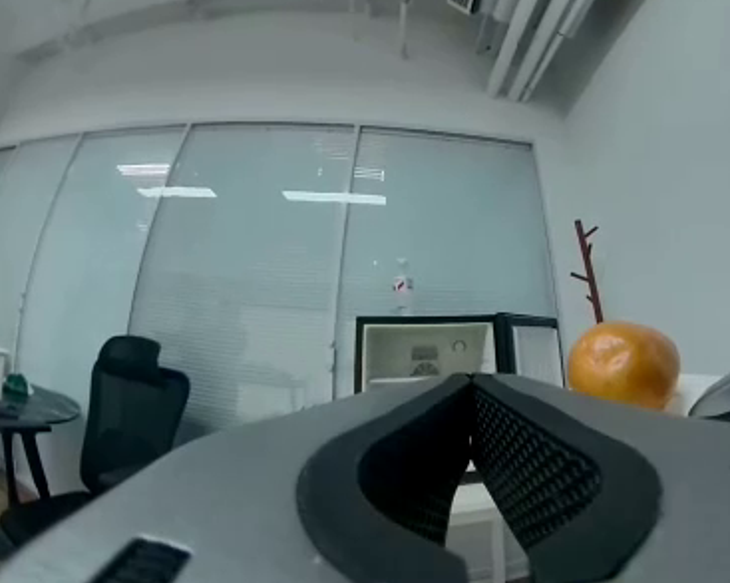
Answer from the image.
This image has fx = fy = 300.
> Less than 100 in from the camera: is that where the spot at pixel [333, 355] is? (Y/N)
Y
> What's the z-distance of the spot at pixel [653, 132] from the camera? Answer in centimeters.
I'd say 74.6 cm.
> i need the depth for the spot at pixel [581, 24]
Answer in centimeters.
The depth is 105.5 cm.
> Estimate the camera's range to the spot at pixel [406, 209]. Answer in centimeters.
Close to 146.3 cm.
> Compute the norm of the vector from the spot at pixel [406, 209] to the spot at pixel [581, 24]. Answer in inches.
approx 66.2 in
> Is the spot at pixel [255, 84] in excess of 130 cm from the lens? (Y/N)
Y
